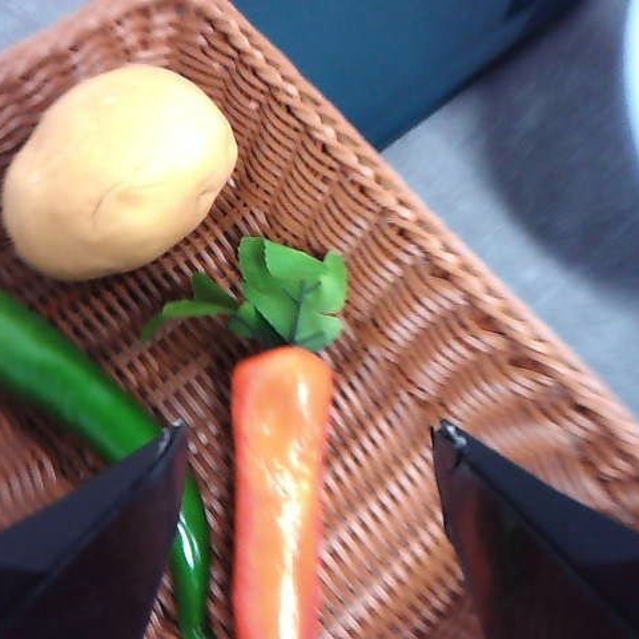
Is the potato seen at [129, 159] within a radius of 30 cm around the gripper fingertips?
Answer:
Yes
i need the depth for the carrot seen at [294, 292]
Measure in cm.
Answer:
Approximately 22.8 cm
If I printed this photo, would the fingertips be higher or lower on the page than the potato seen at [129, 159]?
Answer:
Lower
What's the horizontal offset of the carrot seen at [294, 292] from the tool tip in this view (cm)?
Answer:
0.7 cm to the left
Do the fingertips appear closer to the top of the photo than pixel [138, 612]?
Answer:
Yes
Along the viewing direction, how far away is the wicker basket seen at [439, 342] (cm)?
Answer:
Approximately 23.3 cm
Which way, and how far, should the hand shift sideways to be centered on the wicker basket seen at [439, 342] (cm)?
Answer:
4.9 cm to the right
